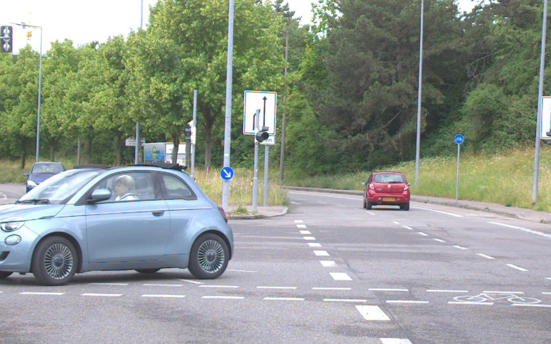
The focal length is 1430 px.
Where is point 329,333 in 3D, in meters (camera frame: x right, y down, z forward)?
(0.49, 1.45, 12.84)

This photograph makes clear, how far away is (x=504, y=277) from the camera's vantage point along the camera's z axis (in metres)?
20.6

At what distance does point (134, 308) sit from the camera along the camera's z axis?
14925mm

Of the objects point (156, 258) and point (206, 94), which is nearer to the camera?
point (156, 258)

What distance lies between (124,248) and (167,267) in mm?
685

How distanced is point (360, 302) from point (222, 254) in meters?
3.44

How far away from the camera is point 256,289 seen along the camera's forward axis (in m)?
17.7

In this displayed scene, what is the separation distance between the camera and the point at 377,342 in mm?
12164

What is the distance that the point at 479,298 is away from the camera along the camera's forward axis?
1675 cm

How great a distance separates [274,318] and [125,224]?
4441mm

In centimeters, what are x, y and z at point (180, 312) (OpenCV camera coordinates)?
(-96, 143, 1455)

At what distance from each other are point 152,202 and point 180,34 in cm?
4480

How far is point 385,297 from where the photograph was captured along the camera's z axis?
54.9 feet

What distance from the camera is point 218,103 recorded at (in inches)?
2515

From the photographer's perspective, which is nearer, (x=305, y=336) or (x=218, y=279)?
(x=305, y=336)

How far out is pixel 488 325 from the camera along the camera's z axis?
1368 cm

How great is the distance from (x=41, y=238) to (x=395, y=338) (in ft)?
21.3

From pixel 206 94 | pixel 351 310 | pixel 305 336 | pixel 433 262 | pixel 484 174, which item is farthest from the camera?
pixel 484 174

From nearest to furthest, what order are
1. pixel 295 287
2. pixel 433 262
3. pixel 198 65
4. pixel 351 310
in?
pixel 351 310, pixel 295 287, pixel 433 262, pixel 198 65

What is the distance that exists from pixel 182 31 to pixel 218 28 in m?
2.61

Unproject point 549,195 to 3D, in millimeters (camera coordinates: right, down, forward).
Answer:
(10805, 919, 56240)

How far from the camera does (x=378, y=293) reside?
56.4 feet
